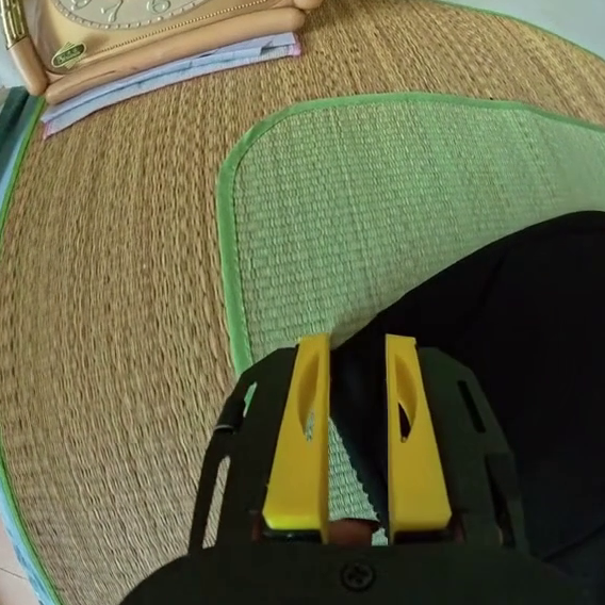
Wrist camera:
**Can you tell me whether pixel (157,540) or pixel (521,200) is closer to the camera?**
pixel (157,540)

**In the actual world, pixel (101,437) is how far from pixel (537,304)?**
36.2 cm

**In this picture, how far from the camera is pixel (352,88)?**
25.9 cm

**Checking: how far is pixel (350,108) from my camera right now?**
25.0 cm

